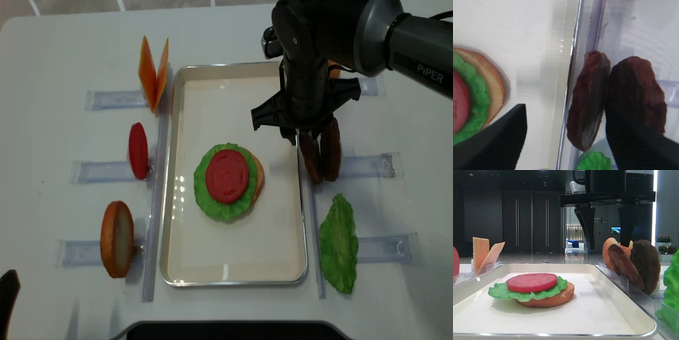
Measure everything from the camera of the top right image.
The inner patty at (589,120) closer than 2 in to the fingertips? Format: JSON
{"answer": true}
